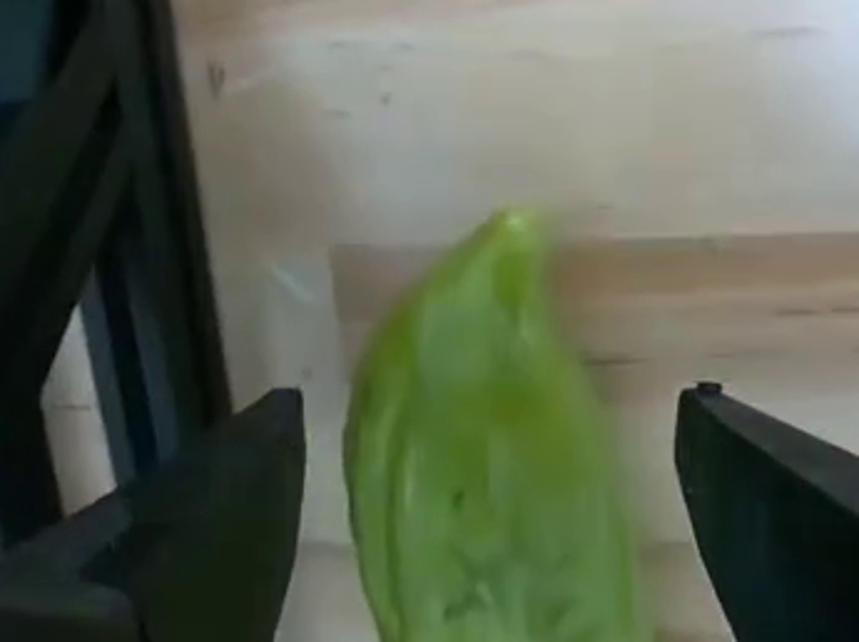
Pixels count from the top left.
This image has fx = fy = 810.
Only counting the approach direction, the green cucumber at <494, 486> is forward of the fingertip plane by 0.014 m.
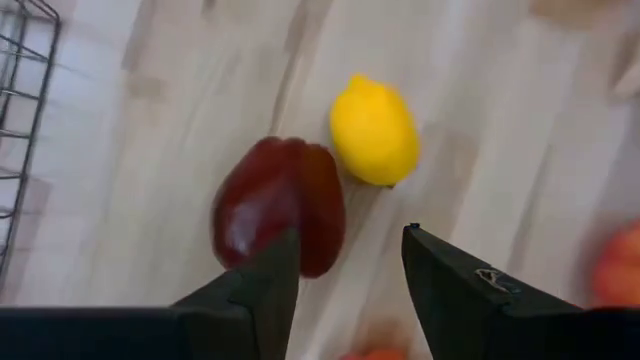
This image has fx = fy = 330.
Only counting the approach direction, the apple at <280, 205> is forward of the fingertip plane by 0.056 m.
